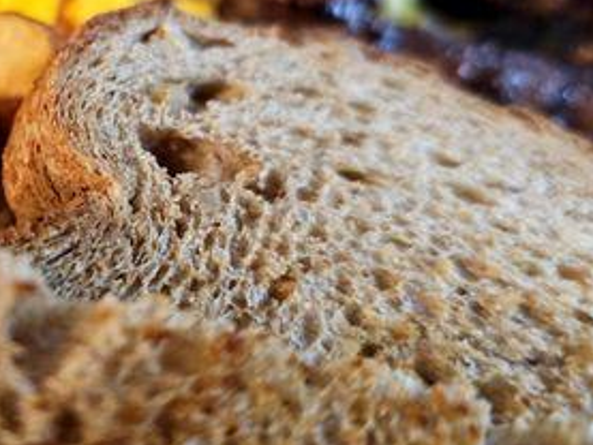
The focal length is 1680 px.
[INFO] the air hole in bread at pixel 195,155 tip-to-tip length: 1.4cm
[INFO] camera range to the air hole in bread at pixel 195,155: 20.8cm
